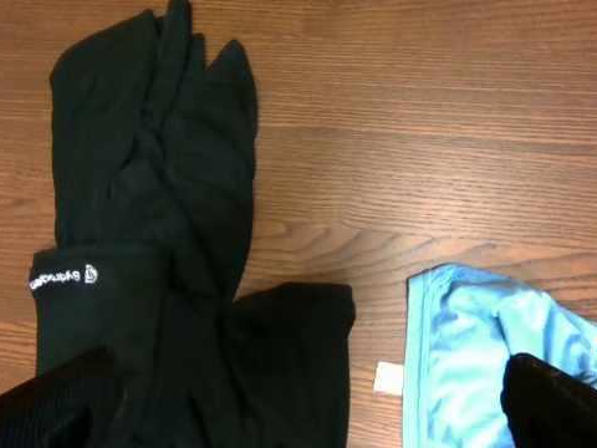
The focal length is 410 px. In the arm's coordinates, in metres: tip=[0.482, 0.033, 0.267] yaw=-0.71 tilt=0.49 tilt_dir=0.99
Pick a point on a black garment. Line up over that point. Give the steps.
Black garment: at (152, 187)
Going straight down, the gripper lands at: (333, 271)
Offset right in the picture ≈ -0.159 m
Offset up in the picture ≈ 0.073 m
Picture right, in the arm's axes = (cos(yaw), sin(yaw)) = (cos(-0.71), sin(-0.71)) = (0.758, -0.652)
Picture up, in the arm's axes = (-sin(yaw), cos(yaw)) = (0.652, 0.758)
Move = offset right × picture right + offset up × picture up = -0.159 × (0.758, -0.652) + 0.073 × (0.652, 0.758) = (-0.073, 0.159) m
Target = tip + move = (0.482, 0.033) + (-0.073, 0.159) = (0.409, 0.192) m
Length of the move = √((-0.073)² + 0.159²) = 0.175 m
Lined up before the move (within 0.02 m)? 0.175 ≥ 0.02, so no
